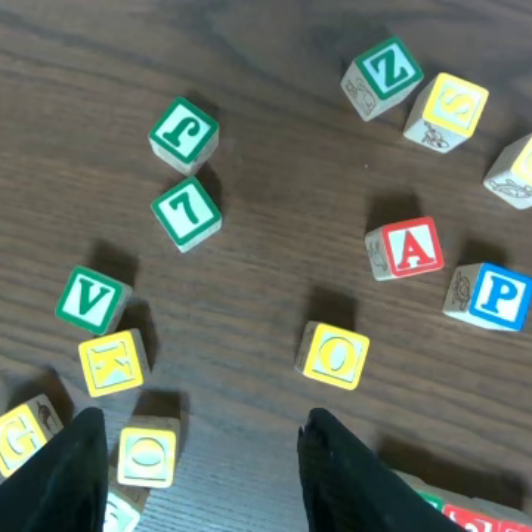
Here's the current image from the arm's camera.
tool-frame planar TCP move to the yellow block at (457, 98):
14.4 centimetres right, then 3.9 centimetres up.
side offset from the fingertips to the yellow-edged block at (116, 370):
4.5 centimetres left.
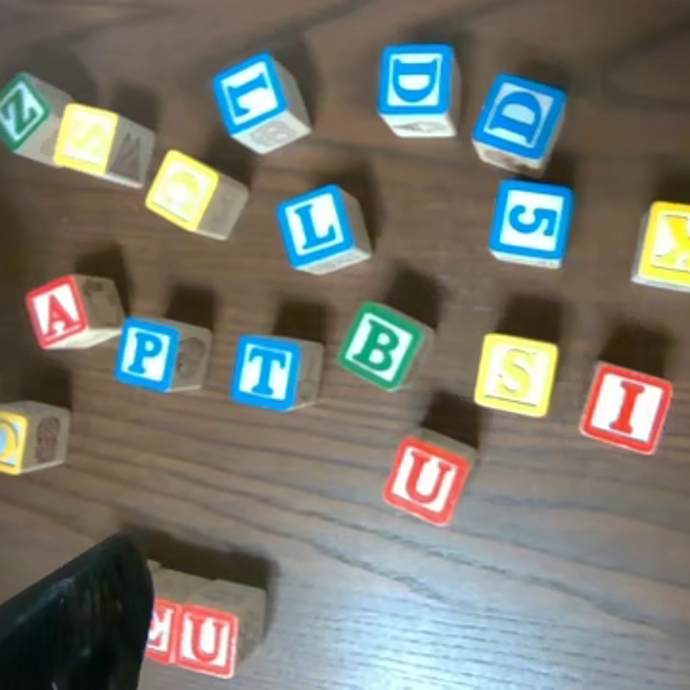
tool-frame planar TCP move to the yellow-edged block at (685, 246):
10.0 centimetres right, then 0.5 centimetres up.
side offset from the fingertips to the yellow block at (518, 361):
3.7 centimetres right.
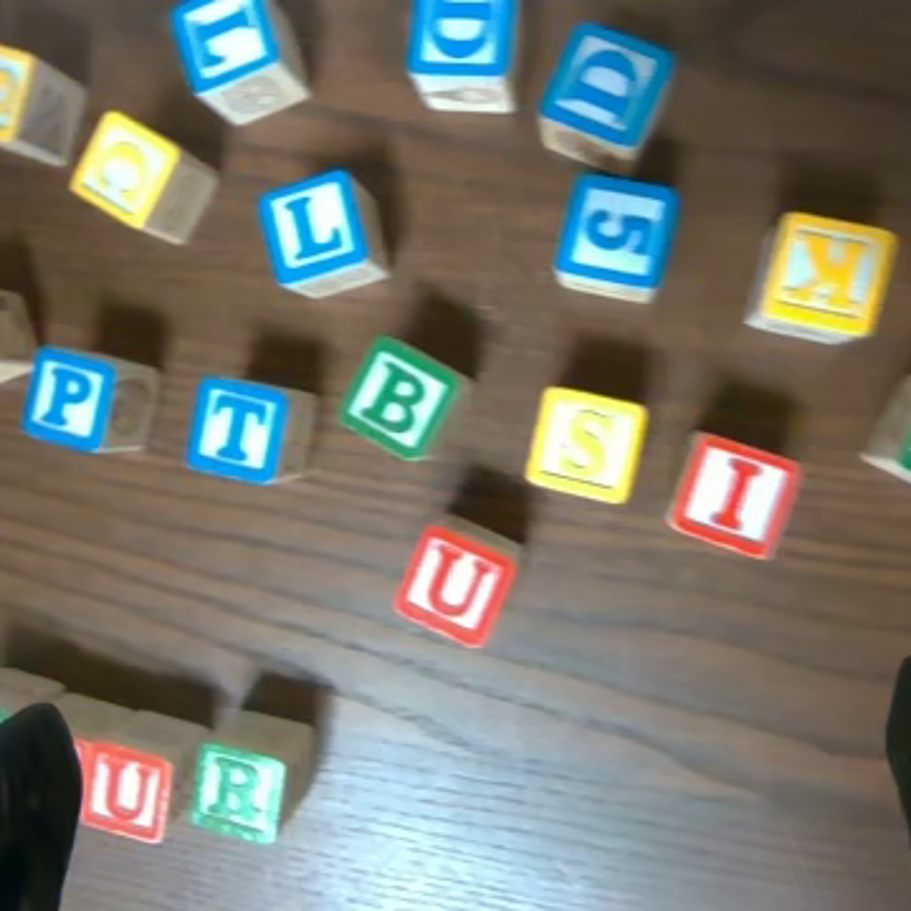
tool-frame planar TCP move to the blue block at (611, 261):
4.5 centimetres right, then 2.2 centimetres up.
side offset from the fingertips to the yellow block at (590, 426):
3.9 centimetres right.
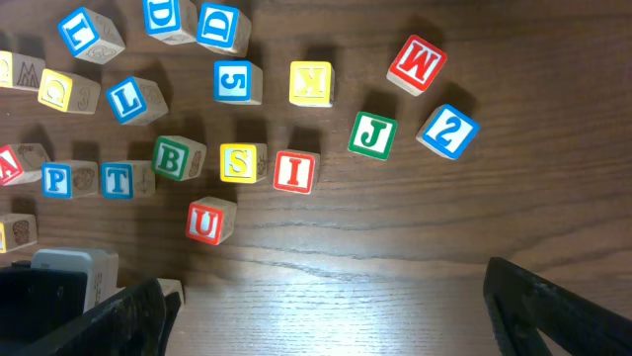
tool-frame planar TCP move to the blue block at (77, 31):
19.5 centimetres left, then 7.1 centimetres up.
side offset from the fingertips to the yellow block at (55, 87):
22.1 centimetres left.
